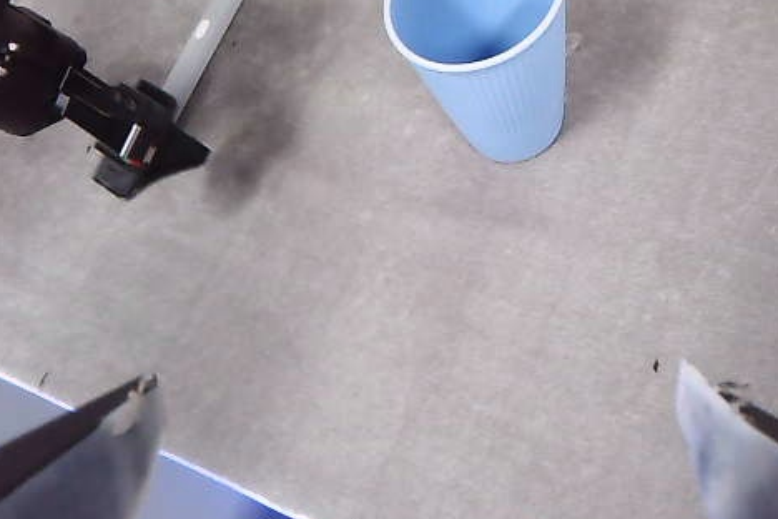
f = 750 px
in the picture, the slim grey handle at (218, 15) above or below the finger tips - above
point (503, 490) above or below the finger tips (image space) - below
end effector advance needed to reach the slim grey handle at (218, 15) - 40.7 cm
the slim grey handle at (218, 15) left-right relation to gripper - left
